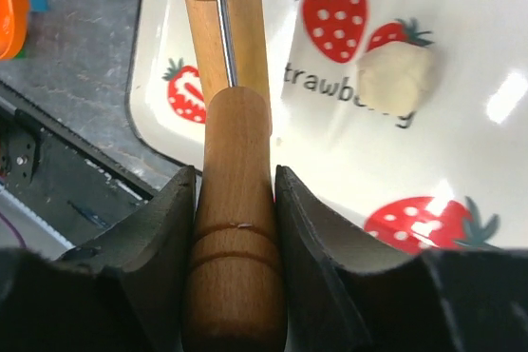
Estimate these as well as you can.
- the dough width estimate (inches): 1.7
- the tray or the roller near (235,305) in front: roller
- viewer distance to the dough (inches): 9.7
